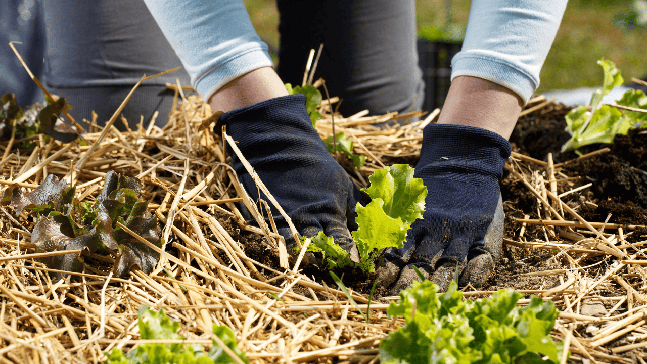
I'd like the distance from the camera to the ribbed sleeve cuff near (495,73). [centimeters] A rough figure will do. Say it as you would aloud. Forty-nine centimetres.
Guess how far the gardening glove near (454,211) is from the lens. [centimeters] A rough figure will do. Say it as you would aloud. Forty-seven centimetres.
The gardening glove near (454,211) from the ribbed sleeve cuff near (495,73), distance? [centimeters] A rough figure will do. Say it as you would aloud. Fifteen centimetres.
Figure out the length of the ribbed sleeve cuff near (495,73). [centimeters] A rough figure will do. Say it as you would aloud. Nine centimetres.
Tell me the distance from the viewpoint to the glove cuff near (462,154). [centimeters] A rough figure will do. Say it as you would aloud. Fifty centimetres.
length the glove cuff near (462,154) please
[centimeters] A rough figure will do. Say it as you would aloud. Nine centimetres.
